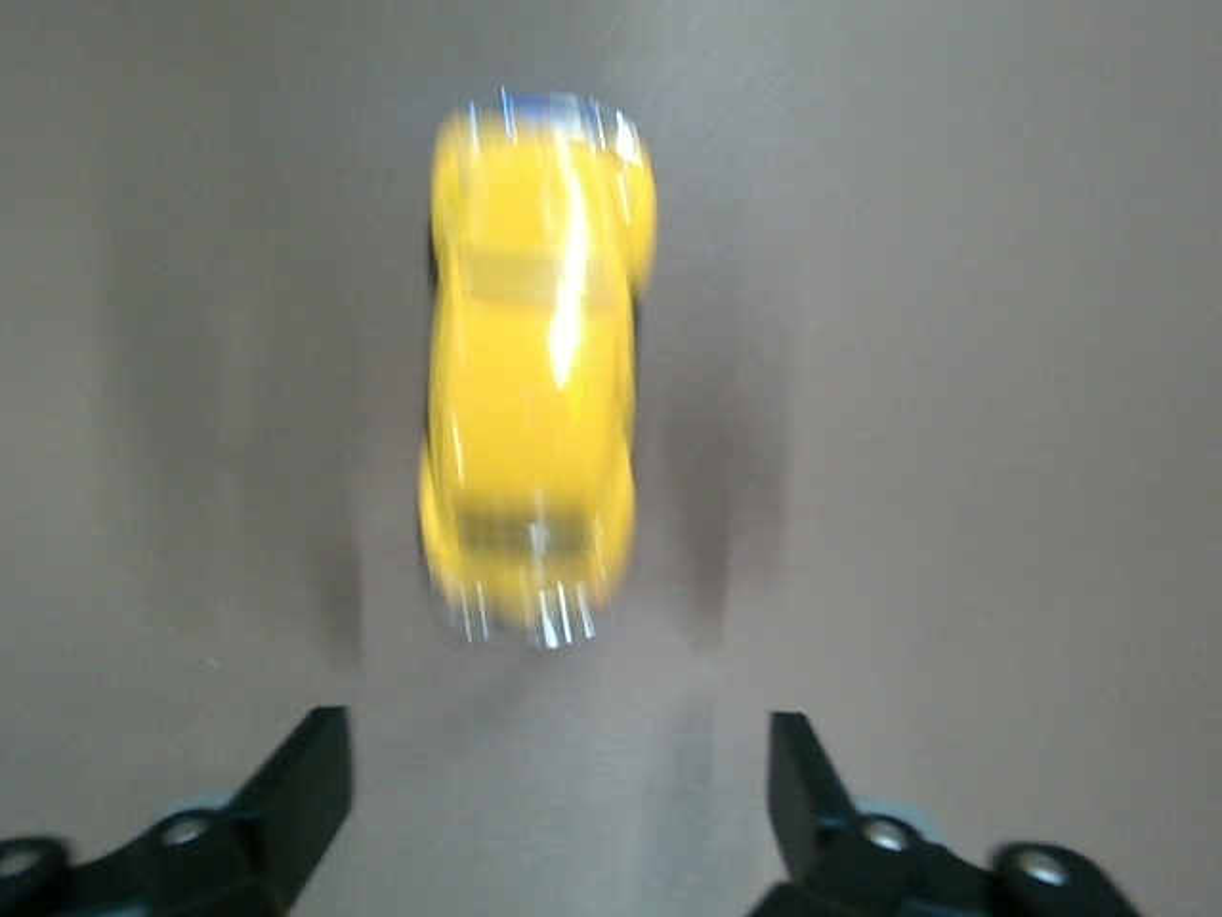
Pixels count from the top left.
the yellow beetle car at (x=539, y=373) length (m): 0.122
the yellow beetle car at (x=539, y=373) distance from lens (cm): 13.7
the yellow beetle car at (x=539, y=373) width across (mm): 40
